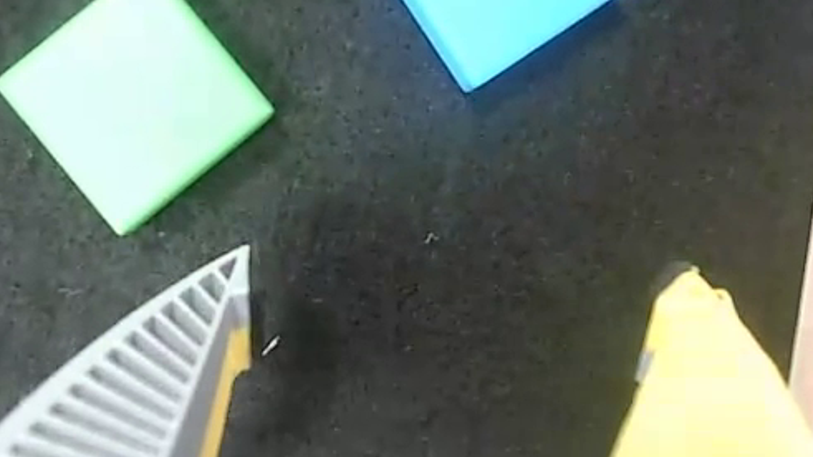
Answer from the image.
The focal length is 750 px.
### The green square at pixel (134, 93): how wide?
approx. 3.5 centimetres

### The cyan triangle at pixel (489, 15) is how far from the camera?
approx. 13.3 centimetres

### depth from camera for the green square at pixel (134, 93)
approx. 13.2 centimetres

